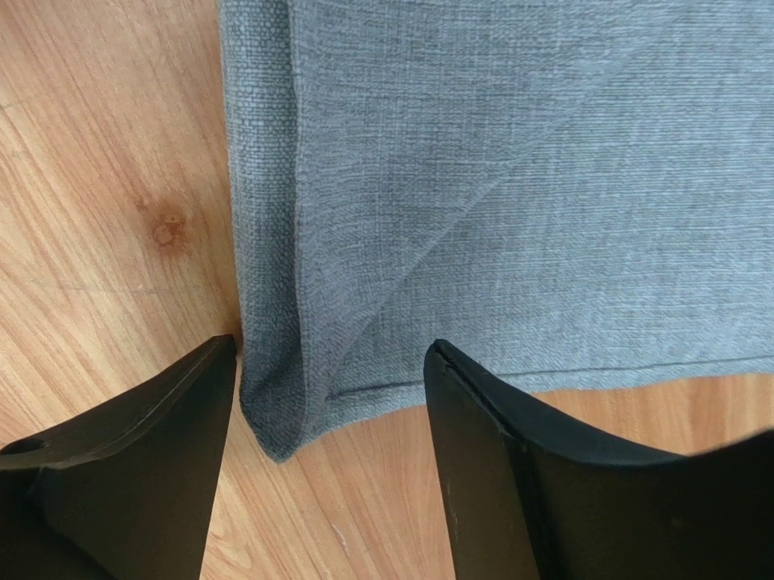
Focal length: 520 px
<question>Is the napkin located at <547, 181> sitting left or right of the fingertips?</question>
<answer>right</answer>
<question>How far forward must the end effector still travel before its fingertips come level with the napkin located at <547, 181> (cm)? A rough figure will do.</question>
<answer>4</answer>
